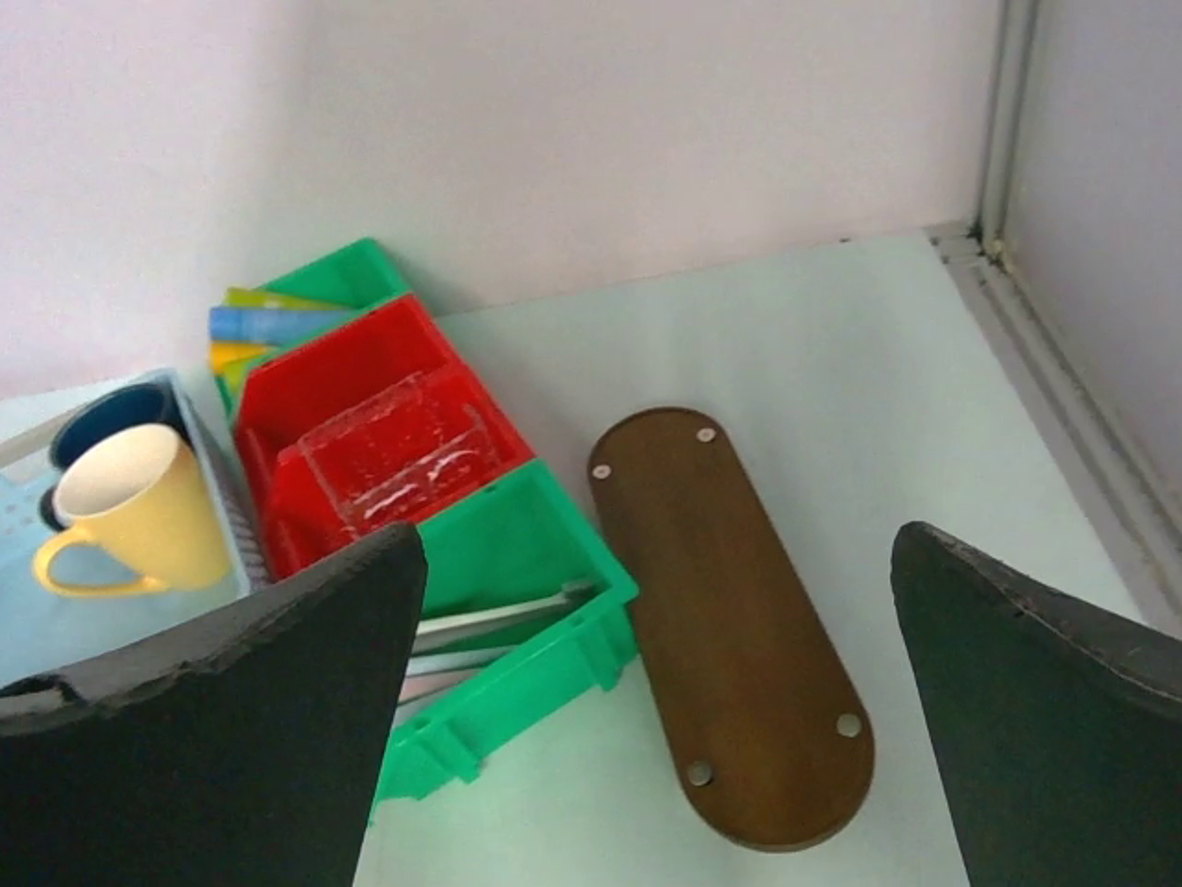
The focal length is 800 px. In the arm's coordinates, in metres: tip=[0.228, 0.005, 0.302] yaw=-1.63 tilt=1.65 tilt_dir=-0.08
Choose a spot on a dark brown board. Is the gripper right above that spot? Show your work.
Dark brown board: pixel (767, 729)
Where the gripper would land: below the picture
Gap right in the picture ≈ 0.002 m
Gap up in the picture ≈ 0.088 m
Picture right, in the arm's axes = (cos(yaw), sin(yaw)) = (cos(-1.63), sin(-1.63)) = (-0.059, -0.998)
Picture up, in the arm's axes = (-sin(yaw), cos(yaw)) = (0.998, -0.059)
Move = gap right × picture right + gap up × picture up = 0.002 × (-0.059, -0.998) + 0.088 × (0.998, -0.059) = (0.088, -0.007) m
Target = tip + move = (0.228, 0.005) + (0.088, -0.007) = (0.316, -0.002) m
Distance to move = √(0.088² + (-0.007)²) = 0.088 m
Lined up (within 0.02 m)? 0.088 ≥ 0.02, so no
